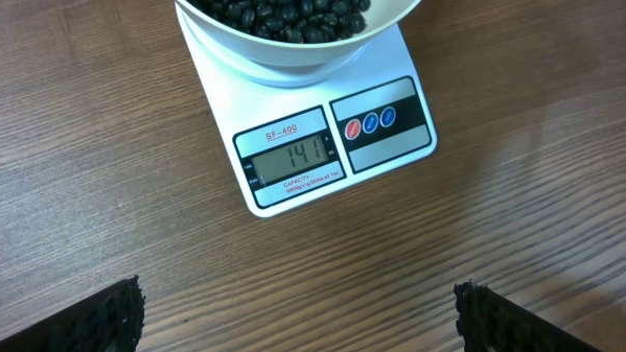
Can you tell me which is farther away, the spot at pixel (354, 312) or the spot at pixel (398, 18)? -> the spot at pixel (354, 312)
Can you tell me which is farther away, the spot at pixel (570, 134) or the spot at pixel (269, 243)? -> the spot at pixel (570, 134)
What depth does the camera see the spot at pixel (69, 55) at, in cm? -> 24.1 centimetres
Tell me the distance from the camera to the spot at pixel (82, 288). Answer in cm. -> 22.9 centimetres
Quick one: depth of the spot at pixel (231, 281), in cm? -> 24.5 centimetres
